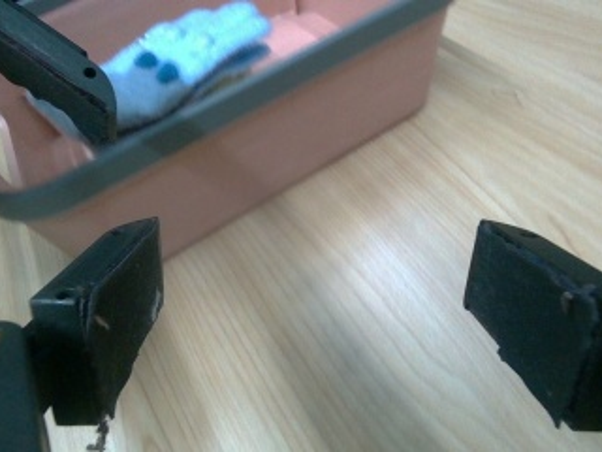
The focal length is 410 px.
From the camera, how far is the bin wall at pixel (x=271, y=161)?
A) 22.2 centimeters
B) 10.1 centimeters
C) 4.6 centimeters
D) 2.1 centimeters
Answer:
A
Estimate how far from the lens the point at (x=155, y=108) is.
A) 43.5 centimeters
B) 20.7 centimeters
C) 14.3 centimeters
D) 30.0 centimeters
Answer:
B
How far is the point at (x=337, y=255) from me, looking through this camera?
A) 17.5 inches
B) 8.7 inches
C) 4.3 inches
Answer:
B
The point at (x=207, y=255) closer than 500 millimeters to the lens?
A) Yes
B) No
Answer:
A
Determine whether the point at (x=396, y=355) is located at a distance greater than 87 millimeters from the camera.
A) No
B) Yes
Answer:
B
